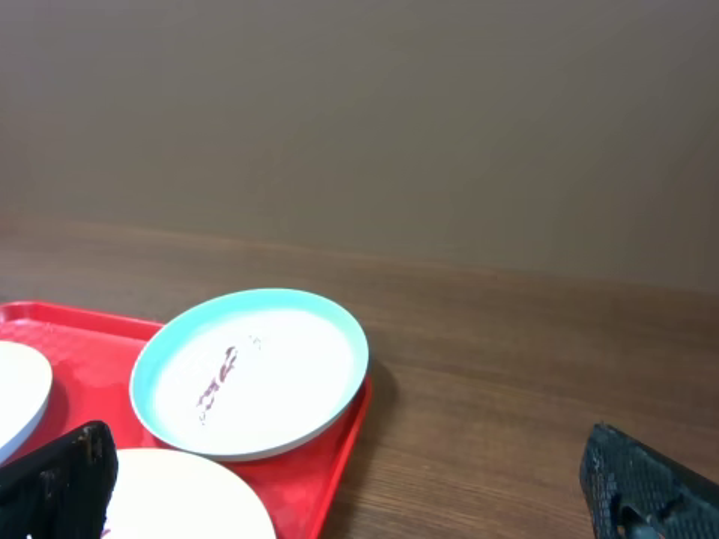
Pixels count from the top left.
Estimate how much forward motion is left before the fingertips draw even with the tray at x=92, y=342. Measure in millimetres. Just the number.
310
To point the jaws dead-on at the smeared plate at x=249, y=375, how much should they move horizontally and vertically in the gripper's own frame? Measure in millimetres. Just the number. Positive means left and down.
+83, +174
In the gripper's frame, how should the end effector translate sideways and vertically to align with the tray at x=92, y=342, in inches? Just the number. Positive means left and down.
+9.6, +7.1
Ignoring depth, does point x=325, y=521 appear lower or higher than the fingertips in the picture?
lower
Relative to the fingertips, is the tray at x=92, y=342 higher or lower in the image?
higher
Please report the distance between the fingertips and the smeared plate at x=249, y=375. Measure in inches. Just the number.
12.5
